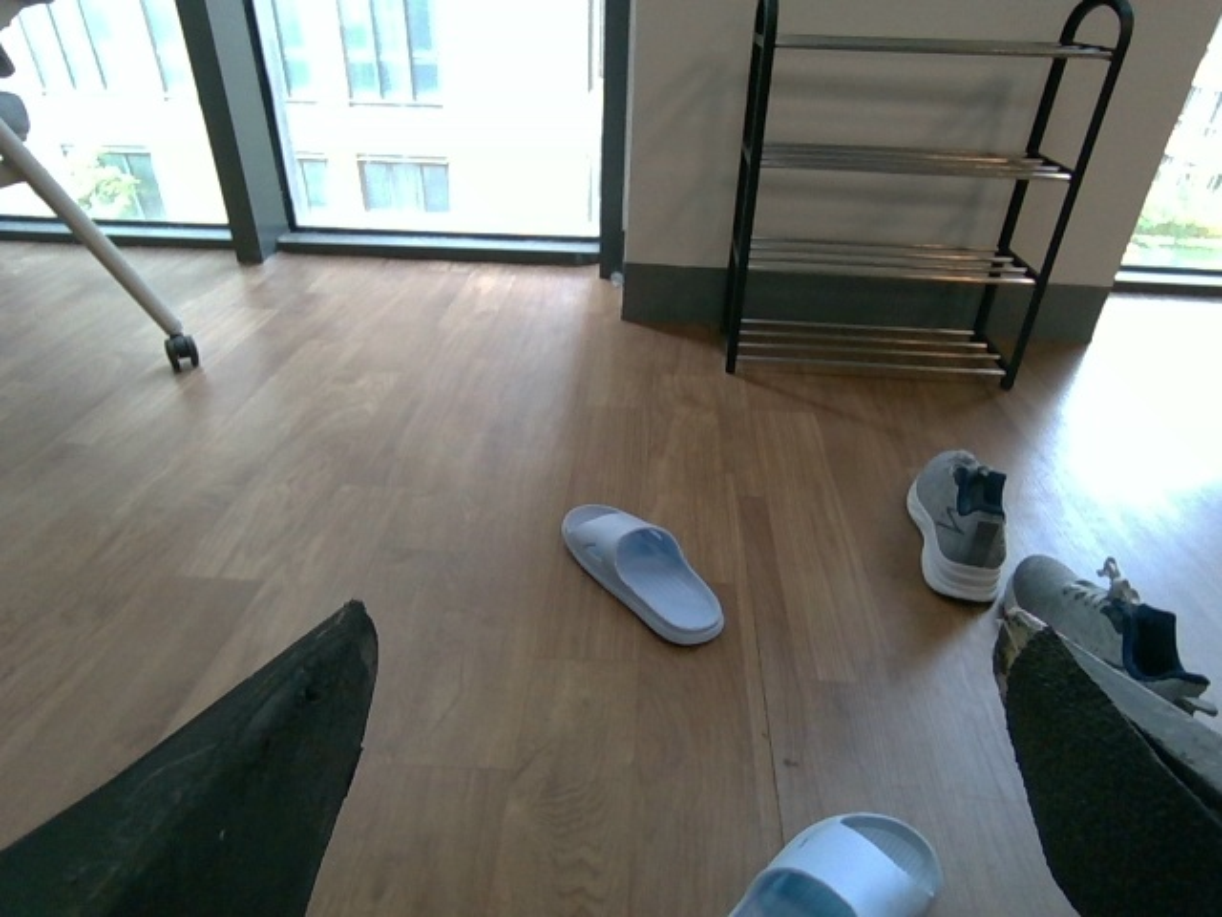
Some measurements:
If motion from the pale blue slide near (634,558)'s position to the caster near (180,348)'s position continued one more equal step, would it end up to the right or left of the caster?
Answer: left
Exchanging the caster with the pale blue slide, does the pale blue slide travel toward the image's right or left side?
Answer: left
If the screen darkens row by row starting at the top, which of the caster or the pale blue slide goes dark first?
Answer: the caster
